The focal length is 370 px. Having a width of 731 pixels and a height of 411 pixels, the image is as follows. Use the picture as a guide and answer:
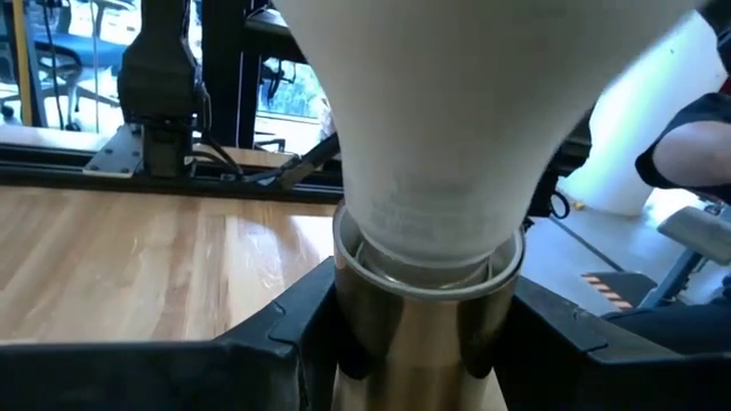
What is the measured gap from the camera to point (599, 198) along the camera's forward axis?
2.81 meters

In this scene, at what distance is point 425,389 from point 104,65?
3084 millimetres

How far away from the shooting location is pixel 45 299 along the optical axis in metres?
0.30

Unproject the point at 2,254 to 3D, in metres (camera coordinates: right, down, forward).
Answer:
(-0.327, 0.040, 0.327)

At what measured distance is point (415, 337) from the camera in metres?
0.07

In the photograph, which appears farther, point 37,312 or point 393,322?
point 37,312

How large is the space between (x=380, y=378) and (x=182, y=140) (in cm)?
45.6

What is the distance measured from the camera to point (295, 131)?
2819mm

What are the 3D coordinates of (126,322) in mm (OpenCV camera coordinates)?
(-195, 91, 295)

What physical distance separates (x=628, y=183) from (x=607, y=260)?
36.41 inches

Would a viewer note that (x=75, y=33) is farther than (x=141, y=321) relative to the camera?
Yes

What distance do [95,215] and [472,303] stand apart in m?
0.47

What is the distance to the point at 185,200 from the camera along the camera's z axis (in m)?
0.47

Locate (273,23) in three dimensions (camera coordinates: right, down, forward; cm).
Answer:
(-18.5, -36.1, 71.4)

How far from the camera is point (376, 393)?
0.08m

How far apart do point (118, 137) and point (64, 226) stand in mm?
203

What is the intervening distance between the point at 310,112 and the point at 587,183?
226.5cm

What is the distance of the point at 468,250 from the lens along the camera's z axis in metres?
0.07

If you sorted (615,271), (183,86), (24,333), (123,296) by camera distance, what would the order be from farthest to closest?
1. (615,271)
2. (183,86)
3. (123,296)
4. (24,333)

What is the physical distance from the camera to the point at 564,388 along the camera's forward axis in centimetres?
6.1

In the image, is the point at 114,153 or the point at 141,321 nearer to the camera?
the point at 141,321

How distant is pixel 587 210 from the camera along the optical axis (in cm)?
285.7

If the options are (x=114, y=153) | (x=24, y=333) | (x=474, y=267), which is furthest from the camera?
(x=114, y=153)
